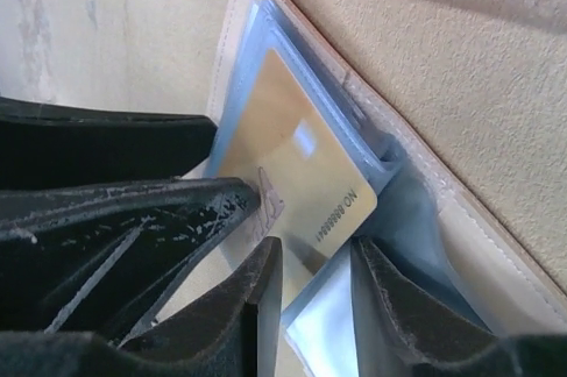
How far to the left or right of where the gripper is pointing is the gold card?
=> Left 0.4 inches.
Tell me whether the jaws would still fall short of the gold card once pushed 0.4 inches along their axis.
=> Yes.
